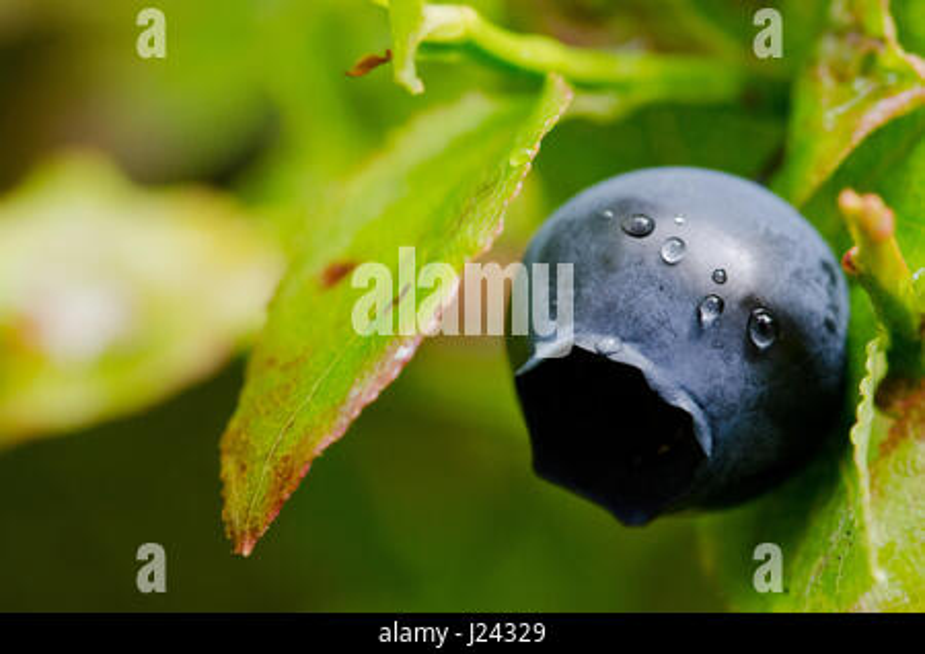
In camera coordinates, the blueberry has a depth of 3.9 cm.
